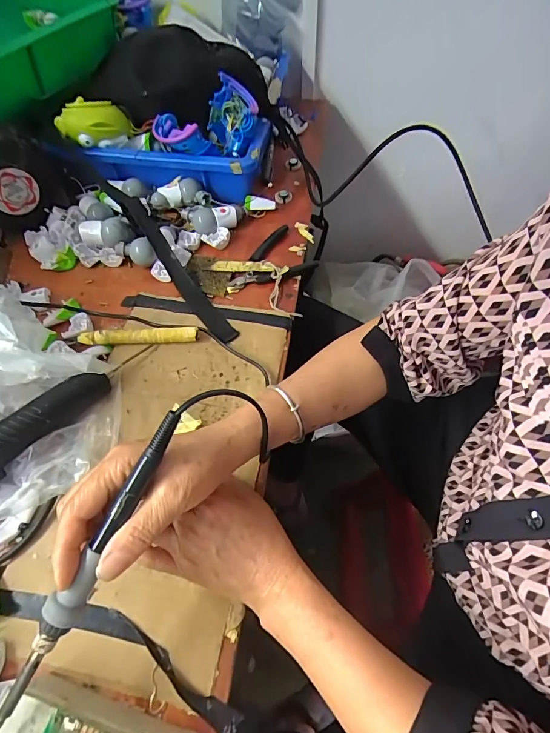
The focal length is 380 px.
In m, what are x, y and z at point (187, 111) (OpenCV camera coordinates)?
(-0.128, -0.372, 0.553)

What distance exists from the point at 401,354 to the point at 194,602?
278 mm

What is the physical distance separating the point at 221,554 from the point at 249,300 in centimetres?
29.2

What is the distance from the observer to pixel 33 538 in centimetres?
32.9

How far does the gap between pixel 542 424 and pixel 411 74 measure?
94.4 cm

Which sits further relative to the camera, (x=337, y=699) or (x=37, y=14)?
(x=37, y=14)

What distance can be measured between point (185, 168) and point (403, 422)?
1.678 ft

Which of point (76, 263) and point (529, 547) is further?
point (76, 263)

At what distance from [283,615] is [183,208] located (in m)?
0.502

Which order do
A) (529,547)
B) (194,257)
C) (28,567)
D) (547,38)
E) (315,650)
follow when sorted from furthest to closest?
(547,38) → (194,257) → (28,567) → (315,650) → (529,547)

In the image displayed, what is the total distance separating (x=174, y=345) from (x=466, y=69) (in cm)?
95.8

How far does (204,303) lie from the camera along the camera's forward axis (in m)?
0.467

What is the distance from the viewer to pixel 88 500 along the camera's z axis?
22.7 centimetres

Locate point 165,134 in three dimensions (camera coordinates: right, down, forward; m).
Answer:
(-0.149, -0.313, 0.513)

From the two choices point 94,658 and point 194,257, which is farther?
point 194,257

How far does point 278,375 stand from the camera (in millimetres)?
416

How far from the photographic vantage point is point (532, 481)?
228 millimetres

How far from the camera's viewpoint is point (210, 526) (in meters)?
0.282

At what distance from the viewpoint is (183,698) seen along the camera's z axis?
0.275 m

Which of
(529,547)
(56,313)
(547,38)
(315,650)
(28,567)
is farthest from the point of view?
(547,38)

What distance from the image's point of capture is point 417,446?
2.093 feet

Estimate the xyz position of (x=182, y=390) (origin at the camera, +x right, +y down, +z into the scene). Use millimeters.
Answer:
(-100, 26, 407)

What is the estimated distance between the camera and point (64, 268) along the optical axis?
50.6cm
